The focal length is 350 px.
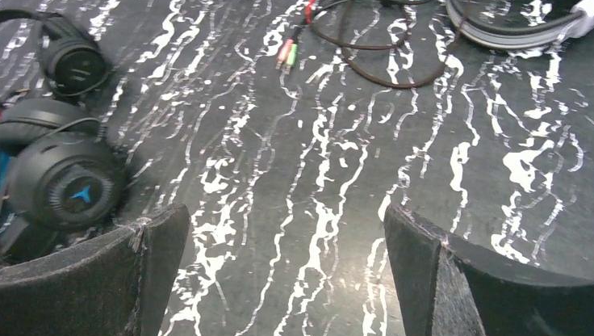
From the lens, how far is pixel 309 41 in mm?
441

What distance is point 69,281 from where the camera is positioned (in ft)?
0.240

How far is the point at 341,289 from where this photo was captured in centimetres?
30.7

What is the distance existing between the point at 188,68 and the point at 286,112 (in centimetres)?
16.2

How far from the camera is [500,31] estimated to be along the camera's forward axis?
35.0 centimetres

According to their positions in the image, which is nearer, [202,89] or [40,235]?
[40,235]

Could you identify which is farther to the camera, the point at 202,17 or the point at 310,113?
the point at 202,17

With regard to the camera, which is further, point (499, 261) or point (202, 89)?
point (202, 89)

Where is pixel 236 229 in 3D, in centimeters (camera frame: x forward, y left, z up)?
(35.2, 6.0, -6.2)

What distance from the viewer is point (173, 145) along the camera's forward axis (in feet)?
1.360

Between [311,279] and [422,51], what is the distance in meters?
0.281

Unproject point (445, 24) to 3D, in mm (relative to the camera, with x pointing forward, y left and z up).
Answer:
(408, -176, 169)

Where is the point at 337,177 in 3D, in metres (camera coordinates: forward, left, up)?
(0.353, -0.041, -0.009)

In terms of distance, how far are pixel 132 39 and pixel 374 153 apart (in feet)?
1.307

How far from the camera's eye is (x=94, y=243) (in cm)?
9.8

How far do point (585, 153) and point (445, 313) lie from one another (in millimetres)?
322

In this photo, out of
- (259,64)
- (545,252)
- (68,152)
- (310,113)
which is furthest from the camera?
(259,64)

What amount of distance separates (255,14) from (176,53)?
0.121 metres

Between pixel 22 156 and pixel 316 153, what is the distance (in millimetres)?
277

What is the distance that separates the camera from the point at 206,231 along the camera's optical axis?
35.8 cm

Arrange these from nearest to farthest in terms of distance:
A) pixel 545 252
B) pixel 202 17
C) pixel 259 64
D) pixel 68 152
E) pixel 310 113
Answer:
1. pixel 545 252
2. pixel 68 152
3. pixel 310 113
4. pixel 259 64
5. pixel 202 17

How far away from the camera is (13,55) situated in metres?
0.561

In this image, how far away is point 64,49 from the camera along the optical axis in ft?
1.412
